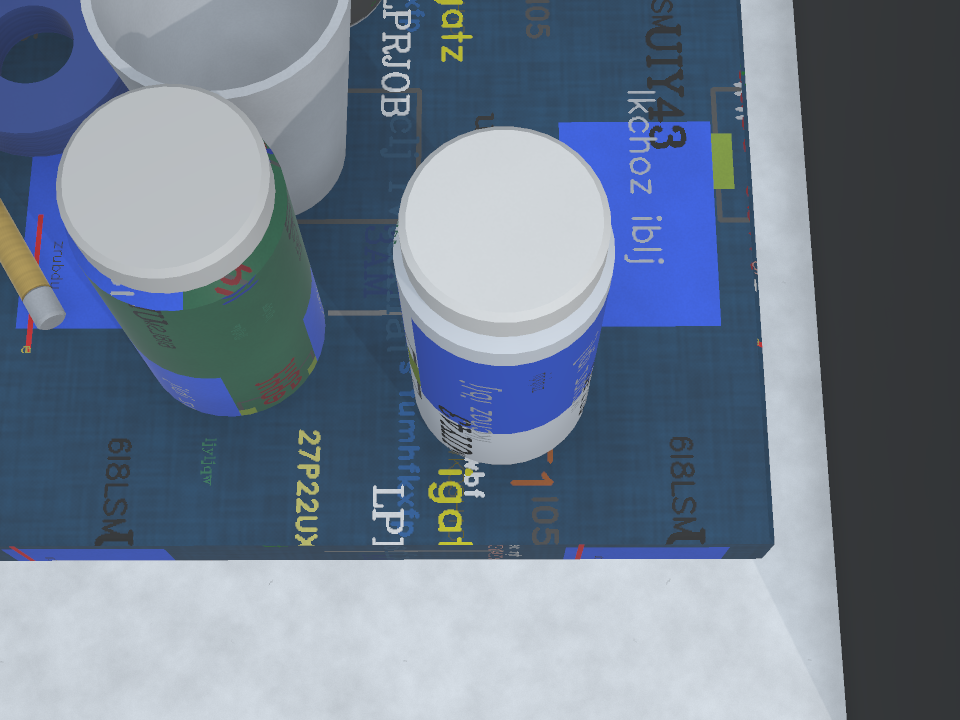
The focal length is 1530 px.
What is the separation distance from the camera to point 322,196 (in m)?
0.55

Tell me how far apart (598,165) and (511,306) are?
0.601ft

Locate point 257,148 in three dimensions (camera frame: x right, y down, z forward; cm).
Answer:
(-6.1, -5.8, 41.6)

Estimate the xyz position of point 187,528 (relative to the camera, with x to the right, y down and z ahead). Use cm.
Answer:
(-9.9, 5.7, 51.7)

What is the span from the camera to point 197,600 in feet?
4.66

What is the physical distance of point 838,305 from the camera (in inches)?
55.44

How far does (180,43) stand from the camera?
52.2 cm

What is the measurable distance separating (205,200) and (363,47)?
181 millimetres

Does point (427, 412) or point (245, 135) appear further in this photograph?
point (427, 412)

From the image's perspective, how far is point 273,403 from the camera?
20.53 inches

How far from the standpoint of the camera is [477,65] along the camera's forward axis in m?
0.57

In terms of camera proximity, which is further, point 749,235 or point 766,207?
point 766,207

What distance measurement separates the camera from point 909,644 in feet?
3.85

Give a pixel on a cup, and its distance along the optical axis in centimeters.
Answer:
(242, 58), 54.9 centimeters

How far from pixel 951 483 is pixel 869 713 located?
1.036 ft

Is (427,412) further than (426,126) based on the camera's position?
No

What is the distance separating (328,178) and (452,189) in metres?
0.15

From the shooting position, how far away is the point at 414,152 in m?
0.56
